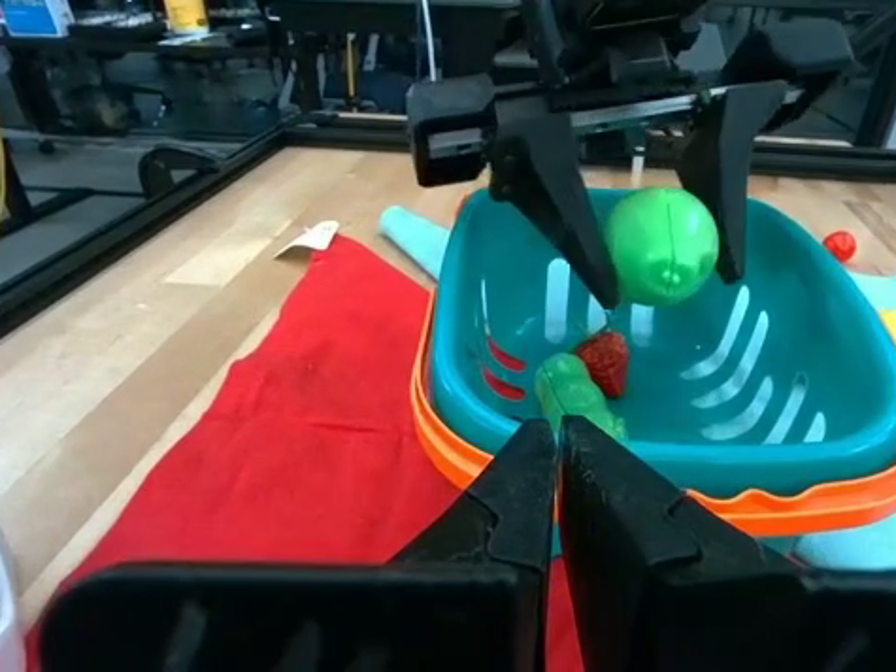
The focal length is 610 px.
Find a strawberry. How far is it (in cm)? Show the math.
Position in the image: (600, 350)
Edge pixels: (593, 337), (625, 383)
Size in the image = √((625 - 593)² + (383 - 337)²) = 56 px
Real size ≈ 3.0 cm
Distance from the camera = focal length × real size / size in the image = 610 × 3.0 / 56 = 32.7 cm
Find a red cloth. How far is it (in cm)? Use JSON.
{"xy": [298, 480], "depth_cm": 27.1}
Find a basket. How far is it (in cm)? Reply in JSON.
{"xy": [764, 406], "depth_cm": 28.8}
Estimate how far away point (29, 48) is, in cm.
177.4
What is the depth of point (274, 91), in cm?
341.5
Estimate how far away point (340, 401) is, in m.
0.317
